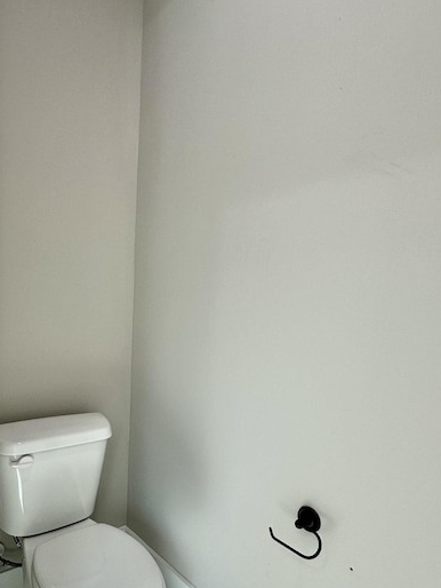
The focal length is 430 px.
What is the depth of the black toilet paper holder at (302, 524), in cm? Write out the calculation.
Edges: (306, 504), (306, 561)
Real size ≈ 15.0 cm
Size in the image = 561 - 504 = 57 px
Depth = focal length × real size / size in the image = 430 × 15.0 / 57 = 113.2 cm
